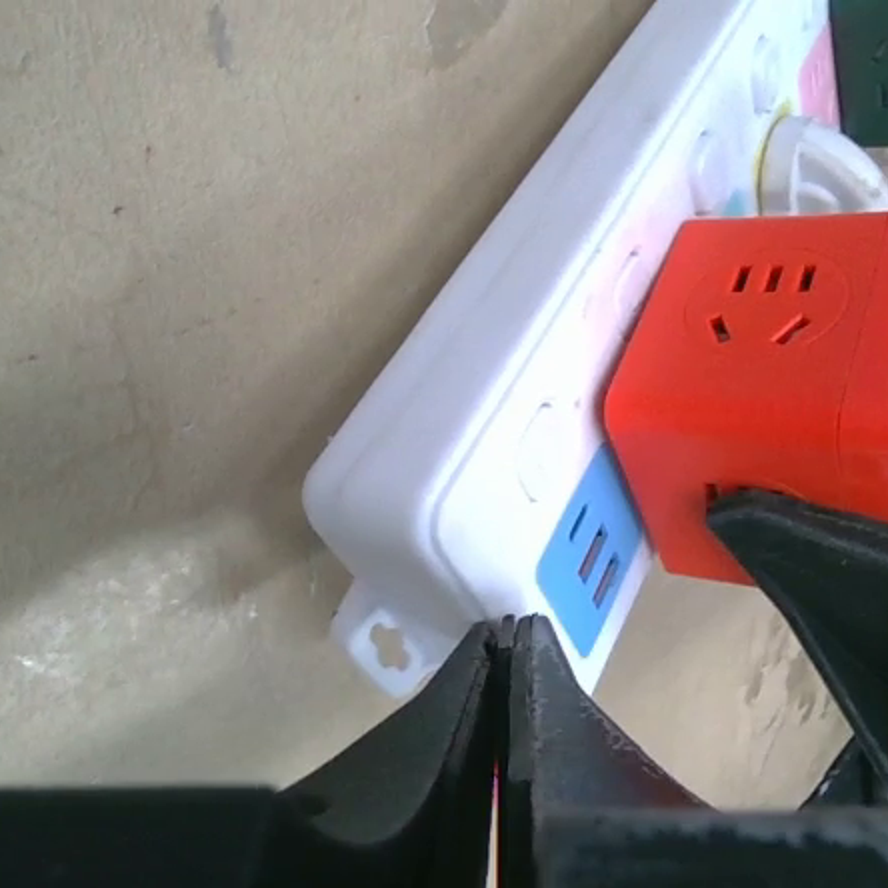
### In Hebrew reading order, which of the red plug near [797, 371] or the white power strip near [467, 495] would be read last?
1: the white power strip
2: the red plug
1: the white power strip

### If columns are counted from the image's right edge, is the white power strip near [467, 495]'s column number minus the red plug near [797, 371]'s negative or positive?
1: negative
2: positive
2: positive

